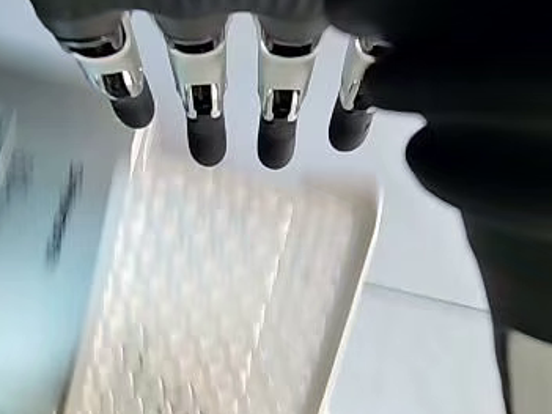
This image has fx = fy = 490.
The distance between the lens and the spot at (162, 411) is 30.4 centimeters.
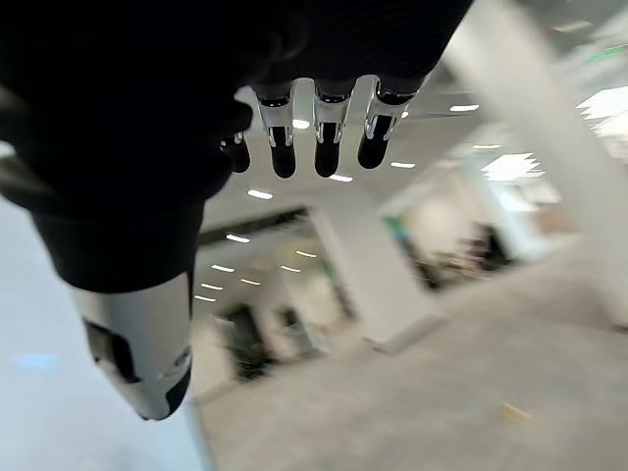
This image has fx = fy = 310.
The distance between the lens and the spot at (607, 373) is 108.3 centimeters.
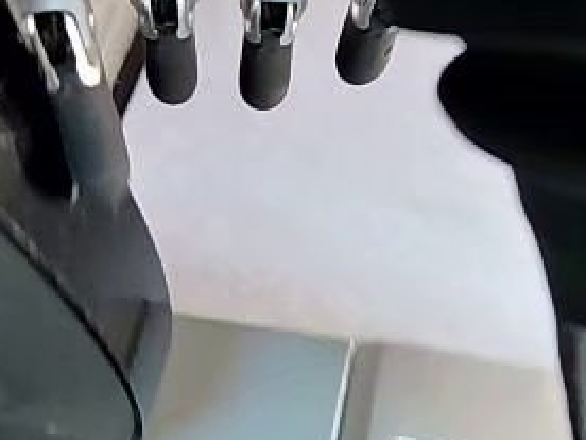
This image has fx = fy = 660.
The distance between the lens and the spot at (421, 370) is 33.2 centimeters.
